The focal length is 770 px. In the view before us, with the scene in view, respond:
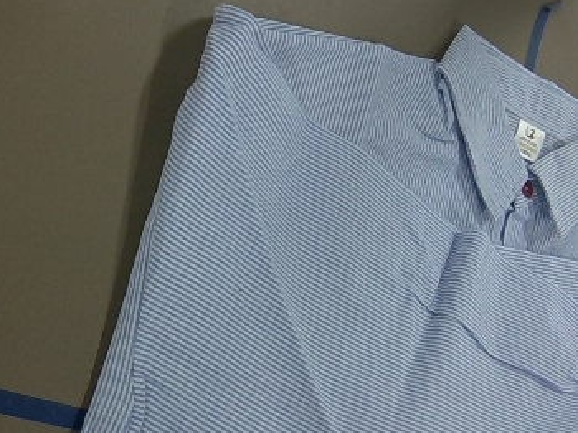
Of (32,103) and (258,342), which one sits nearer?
(32,103)

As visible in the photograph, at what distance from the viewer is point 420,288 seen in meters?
0.47

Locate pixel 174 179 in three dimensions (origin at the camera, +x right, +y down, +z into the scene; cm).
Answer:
(-5.7, -1.9, 38.2)

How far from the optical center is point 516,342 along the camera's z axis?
0.51 meters

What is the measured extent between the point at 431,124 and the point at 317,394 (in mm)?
182

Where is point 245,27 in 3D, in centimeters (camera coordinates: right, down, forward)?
(-2.3, -10.1, 40.6)

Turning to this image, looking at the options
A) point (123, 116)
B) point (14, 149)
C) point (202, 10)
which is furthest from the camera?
point (202, 10)

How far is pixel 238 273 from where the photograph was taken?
0.40m

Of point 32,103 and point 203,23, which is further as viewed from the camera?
point 203,23

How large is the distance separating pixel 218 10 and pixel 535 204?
0.875 ft

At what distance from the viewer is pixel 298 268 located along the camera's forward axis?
16.53 inches

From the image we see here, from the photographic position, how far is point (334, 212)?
0.44m

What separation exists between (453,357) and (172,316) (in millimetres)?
192

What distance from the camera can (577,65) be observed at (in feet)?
1.89

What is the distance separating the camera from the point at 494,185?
1.658 ft

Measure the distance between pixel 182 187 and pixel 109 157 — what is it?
40 mm

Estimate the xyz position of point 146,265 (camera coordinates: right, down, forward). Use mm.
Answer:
(-69, 24, 370)

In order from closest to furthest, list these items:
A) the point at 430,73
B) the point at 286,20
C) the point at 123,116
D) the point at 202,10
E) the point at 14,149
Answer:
the point at 14,149, the point at 123,116, the point at 202,10, the point at 286,20, the point at 430,73

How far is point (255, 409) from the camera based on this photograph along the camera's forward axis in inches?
15.69

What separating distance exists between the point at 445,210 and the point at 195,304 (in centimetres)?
18.5

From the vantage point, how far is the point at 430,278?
1.553 feet

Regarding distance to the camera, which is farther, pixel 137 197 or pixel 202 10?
pixel 202 10

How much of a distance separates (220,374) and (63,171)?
0.417 feet
